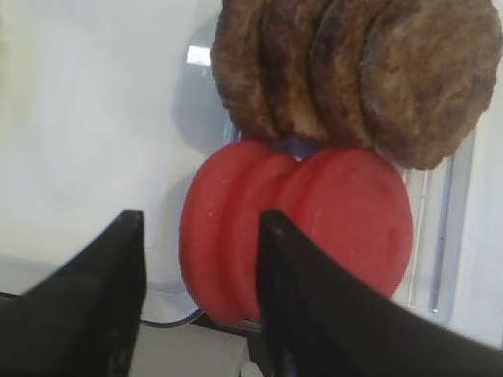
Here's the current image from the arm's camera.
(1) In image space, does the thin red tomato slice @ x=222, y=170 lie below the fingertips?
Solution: no
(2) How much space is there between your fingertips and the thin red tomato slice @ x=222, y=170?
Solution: 84 millimeters
